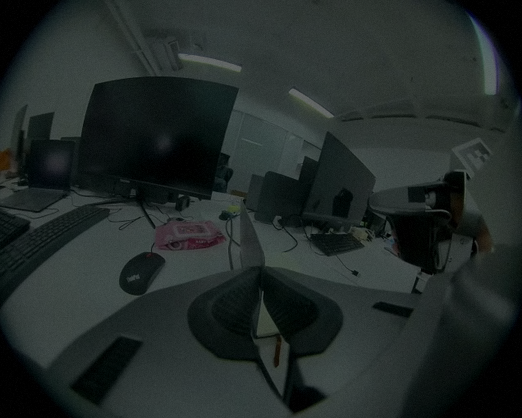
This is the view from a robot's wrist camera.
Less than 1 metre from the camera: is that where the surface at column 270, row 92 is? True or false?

false

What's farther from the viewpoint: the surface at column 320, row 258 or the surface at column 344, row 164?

the surface at column 344, row 164

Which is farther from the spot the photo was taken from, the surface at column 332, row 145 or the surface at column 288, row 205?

the surface at column 288, row 205

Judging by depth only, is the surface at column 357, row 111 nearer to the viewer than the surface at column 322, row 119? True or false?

true

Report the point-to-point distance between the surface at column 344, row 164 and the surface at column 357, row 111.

4.220 metres

